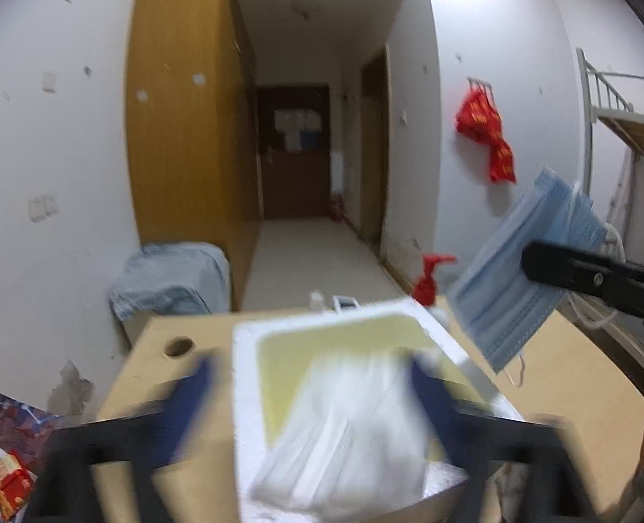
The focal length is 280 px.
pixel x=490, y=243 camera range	0.4 ft
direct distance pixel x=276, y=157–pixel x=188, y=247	8.9 ft
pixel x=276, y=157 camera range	12.5 ft
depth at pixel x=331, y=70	11.1 ft
